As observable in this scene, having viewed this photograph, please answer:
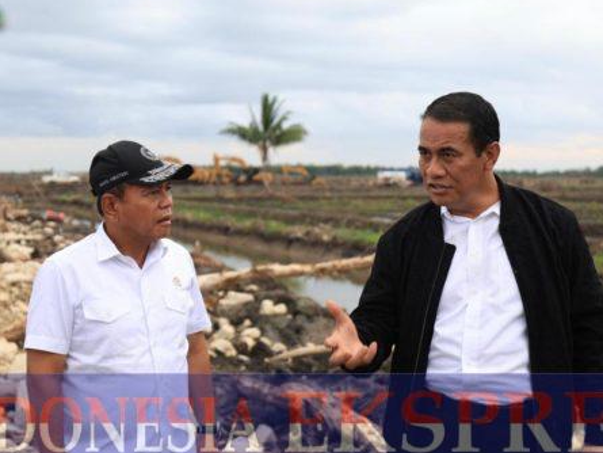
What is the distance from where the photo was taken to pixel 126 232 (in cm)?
302

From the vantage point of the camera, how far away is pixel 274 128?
157ft

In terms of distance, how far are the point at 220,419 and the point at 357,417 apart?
940 millimetres

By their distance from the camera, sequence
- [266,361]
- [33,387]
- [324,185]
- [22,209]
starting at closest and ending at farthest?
1. [33,387]
2. [266,361]
3. [22,209]
4. [324,185]

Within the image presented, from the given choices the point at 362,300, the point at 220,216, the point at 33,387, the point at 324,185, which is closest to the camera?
the point at 33,387

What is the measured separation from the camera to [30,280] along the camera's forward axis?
12164 millimetres

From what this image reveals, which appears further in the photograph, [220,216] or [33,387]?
[220,216]

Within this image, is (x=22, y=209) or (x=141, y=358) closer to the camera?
(x=141, y=358)

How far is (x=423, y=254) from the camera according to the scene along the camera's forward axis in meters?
3.26

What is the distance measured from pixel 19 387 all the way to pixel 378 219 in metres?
20.9

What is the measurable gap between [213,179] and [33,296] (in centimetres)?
4806

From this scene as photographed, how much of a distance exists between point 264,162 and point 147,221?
1845 inches

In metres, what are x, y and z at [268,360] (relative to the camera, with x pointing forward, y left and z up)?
(8.04, 0.31, -1.28)

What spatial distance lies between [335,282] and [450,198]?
14423 millimetres

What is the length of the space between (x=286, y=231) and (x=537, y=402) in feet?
63.8

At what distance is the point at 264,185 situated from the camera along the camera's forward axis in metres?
47.6

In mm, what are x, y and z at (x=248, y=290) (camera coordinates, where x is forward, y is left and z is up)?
(12047, 762, -925)

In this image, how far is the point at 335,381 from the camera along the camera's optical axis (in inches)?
269

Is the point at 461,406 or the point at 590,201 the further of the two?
the point at 590,201

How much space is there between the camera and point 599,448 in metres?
3.20

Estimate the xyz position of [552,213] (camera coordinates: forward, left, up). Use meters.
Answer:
(3.28, -0.97, 0.05)

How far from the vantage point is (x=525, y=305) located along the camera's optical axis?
3.06m

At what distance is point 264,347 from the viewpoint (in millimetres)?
8686
